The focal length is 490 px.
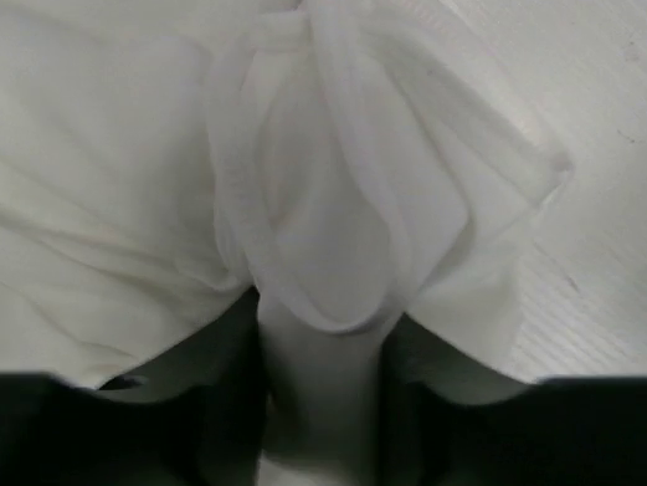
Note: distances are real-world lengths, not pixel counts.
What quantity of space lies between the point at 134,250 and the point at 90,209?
17 millimetres

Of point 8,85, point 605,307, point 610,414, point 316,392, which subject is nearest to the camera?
point 610,414

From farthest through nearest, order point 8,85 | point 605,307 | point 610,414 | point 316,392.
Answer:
point 605,307, point 8,85, point 316,392, point 610,414

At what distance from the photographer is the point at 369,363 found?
11.2 centimetres

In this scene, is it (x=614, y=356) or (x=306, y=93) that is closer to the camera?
(x=306, y=93)

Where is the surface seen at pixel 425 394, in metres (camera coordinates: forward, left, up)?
(0.075, -0.016, -0.023)

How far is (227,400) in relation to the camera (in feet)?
0.299

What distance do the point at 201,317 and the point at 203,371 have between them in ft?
0.227

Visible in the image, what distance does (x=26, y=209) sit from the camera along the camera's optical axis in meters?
0.139

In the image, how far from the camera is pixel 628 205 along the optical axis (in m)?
0.148

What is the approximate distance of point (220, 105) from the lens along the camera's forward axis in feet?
0.426

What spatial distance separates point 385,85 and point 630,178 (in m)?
0.081

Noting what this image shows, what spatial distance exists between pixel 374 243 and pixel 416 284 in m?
0.019

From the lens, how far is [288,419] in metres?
0.117

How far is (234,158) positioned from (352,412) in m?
0.069

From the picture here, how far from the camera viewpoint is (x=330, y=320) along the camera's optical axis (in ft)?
0.370

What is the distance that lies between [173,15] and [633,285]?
16.1 cm

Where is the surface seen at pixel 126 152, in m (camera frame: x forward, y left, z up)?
(0.136, 0.056, 0.026)

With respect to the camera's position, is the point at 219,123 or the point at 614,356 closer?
the point at 219,123

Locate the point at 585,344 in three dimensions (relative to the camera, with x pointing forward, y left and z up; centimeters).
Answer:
(16.0, -8.6, -3.3)

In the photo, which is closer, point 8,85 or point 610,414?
point 610,414

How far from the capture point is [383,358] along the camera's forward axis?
111mm

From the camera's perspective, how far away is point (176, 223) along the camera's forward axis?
0.140 metres
